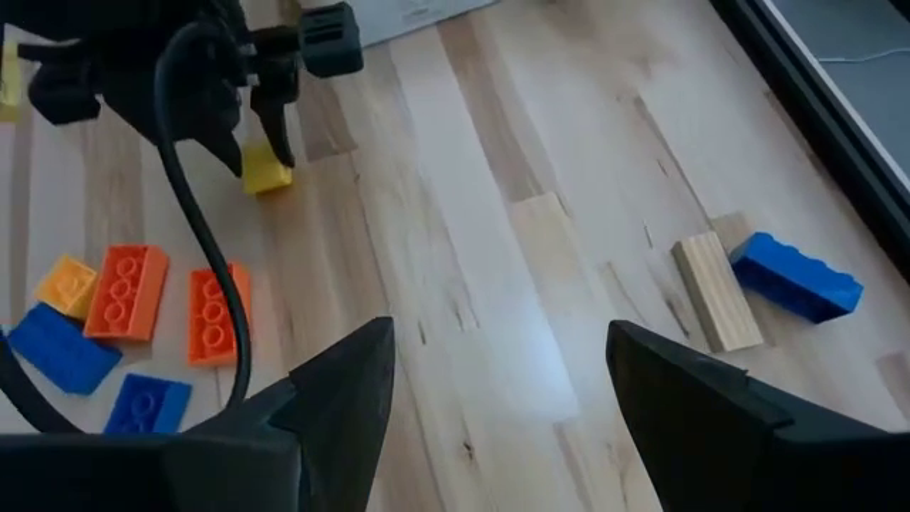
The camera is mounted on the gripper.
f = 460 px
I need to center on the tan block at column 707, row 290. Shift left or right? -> right
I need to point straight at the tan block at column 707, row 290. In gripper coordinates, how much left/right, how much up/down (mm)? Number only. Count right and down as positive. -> (143, 63)
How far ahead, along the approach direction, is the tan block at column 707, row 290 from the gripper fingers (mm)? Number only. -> 166
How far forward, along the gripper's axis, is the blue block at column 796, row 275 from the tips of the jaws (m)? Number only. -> 0.154
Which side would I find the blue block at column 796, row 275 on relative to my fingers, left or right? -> right
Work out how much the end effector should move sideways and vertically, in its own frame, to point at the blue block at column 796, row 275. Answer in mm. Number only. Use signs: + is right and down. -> (187, 48)
